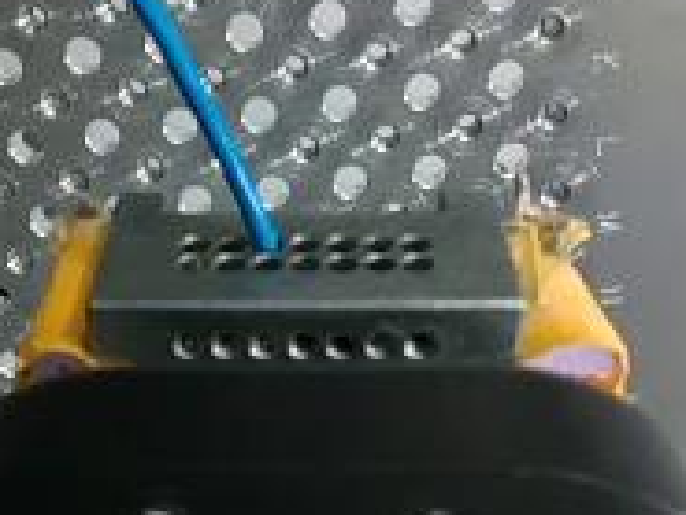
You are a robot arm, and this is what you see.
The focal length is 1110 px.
(1) What is the distance between the camera and the grey connector at pixel [302, 309]? (in m) Tell me briefly.
Solution: Approximately 0.119 m.
(2) Find the distance between pixel [372, 101] and the camera. (in m) Tell me briefly.
Solution: Looks like 0.277 m.
(3) How far into the scene is pixel [543, 75], counting from the camera? (in m) Tell me briefly.
Solution: Depth: 0.274 m.
